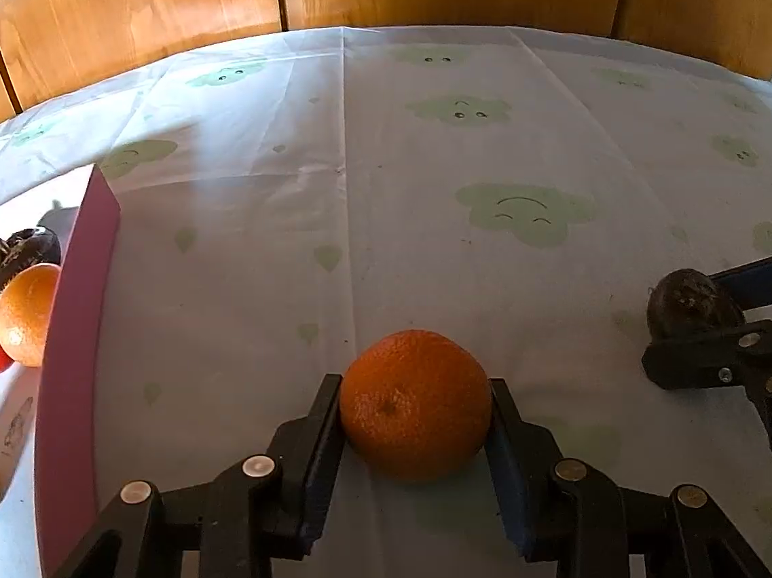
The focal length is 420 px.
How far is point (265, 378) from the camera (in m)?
0.125
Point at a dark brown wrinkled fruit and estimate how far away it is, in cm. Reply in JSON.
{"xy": [688, 304], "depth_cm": 12.7}
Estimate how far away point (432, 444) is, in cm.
8.9
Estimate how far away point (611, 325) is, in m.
0.146
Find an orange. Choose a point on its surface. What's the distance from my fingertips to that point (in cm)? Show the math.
Where the fingertips would meet: at (411, 388), depth ~ 13.1 cm
Orange: at (413, 395), depth ~ 9.1 cm
Ahead = object depth - fingertip depth = 9.1 - 13.1 = -4.0 cm
Right of the fingertips ~ 0.1 cm
Down from the fingertips ~ -0.9 cm
Distance = sqrt(ahead**2 + right**2 + down**2) = sqrt((-4.0)**2 + 0.1**2 + (-0.9)**2) = 4.1 cm
